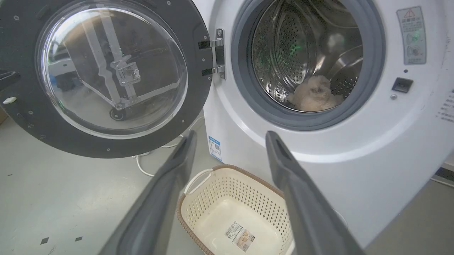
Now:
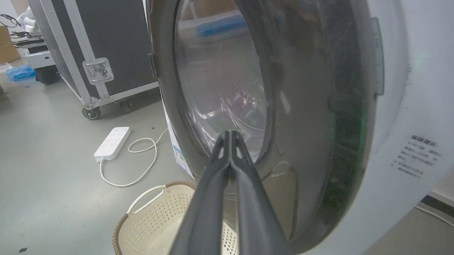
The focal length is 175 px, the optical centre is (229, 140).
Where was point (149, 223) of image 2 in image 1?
[200, 204]
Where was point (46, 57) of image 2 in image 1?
[65, 64]
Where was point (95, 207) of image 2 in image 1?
hidden
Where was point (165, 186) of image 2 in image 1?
[212, 169]
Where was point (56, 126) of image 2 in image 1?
hidden
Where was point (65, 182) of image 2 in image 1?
[106, 177]
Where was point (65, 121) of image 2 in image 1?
hidden
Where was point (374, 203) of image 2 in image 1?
[422, 151]
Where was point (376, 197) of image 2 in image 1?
[423, 145]
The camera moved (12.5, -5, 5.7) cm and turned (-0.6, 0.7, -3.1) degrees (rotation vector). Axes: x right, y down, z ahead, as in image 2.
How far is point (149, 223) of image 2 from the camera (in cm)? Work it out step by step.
In image 1: (200, 204)
Lens distortion: small
With the camera's turn undone = (200, 204) rotated by (0.6, -0.7, 3.1) degrees = (195, 200)
Disparity in x = 195 - 149 = 46 px
Pixels from centre = 195 - 229 = -34 px
Depth = (focal length * move right - pixels from centre * move ahead) / disparity = (175 * 12.5 - (-34) * 5.7) / 46 = (2187.5 - (-193.8)) / 46 = 2381.3 / 46 = 51.8 cm
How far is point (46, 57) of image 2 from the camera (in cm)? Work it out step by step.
In image 1: (65, 64)
Lens distortion: too large to triangulate
Estimated depth ≈ 139.3 cm
